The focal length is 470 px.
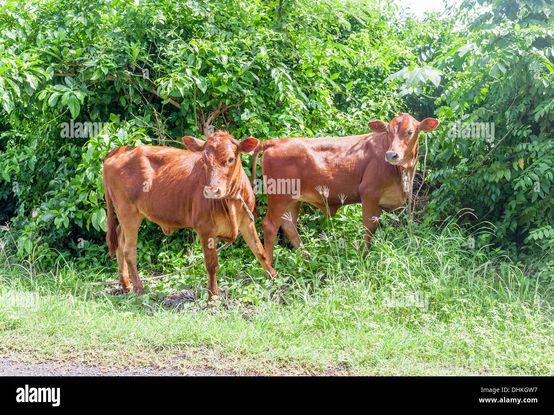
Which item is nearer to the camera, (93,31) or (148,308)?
(148,308)

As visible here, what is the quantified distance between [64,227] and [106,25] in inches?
117

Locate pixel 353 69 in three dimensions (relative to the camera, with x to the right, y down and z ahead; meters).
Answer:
(1.34, -2.42, 8.31)

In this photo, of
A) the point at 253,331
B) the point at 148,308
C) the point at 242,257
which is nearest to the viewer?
the point at 253,331

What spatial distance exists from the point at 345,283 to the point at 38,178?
5.52 meters

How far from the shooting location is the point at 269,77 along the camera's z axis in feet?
22.6

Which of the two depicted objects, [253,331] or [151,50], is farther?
[151,50]

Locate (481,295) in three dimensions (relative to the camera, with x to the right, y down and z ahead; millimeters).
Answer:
(2105, 905, 4868)

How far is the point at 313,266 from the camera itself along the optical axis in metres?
5.75

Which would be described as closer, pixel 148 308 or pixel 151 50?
pixel 148 308

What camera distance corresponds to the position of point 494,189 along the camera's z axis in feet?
19.7

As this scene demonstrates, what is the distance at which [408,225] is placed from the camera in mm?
5723

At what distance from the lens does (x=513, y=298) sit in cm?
487

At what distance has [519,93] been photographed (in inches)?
229

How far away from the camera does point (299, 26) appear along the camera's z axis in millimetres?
7250

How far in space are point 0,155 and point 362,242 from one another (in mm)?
6601

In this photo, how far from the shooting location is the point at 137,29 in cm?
668

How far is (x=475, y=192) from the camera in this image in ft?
21.3

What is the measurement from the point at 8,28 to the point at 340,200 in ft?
17.9

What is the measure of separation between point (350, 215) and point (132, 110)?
3610 millimetres

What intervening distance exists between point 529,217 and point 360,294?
2577mm

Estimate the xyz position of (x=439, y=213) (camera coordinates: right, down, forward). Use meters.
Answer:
(2.29, 0.09, 6.66)

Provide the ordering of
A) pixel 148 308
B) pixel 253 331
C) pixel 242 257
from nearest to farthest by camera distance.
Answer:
pixel 253 331 < pixel 148 308 < pixel 242 257
